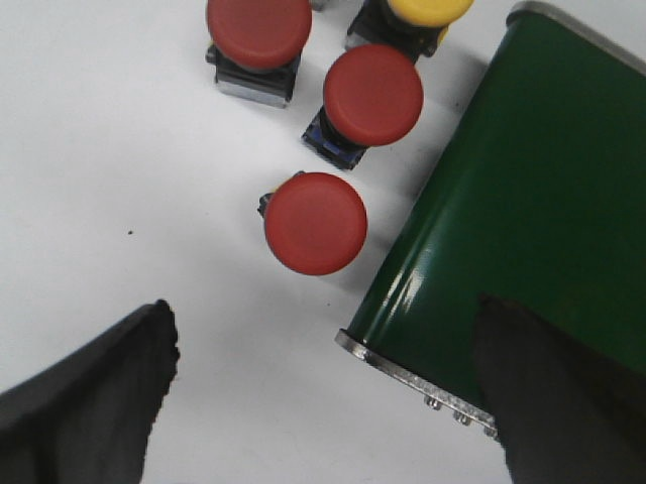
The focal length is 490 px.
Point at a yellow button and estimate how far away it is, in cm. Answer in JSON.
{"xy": [431, 17], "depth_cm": 19.1}
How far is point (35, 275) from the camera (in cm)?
24.1
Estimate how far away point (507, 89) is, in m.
0.204
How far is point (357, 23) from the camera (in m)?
0.230
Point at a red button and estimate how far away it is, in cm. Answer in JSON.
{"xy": [315, 216], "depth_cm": 18.6}
